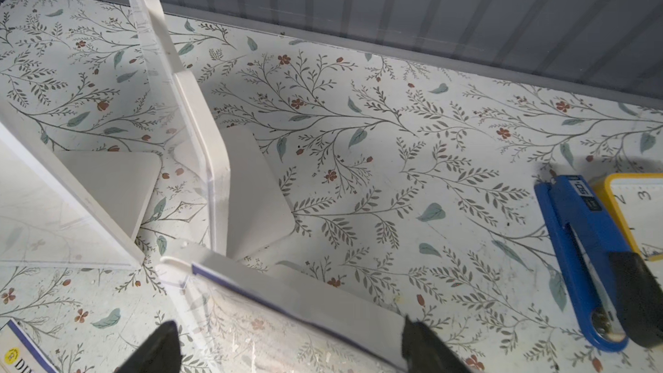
Query: If the gripper were to line up with the filled holder at (x=327, y=297), would it shift left or right?
Result: Should be right.
Query: remaining TCP advance to the filled holder at (x=327, y=297)?
Result: Approximately 0.154 meters.
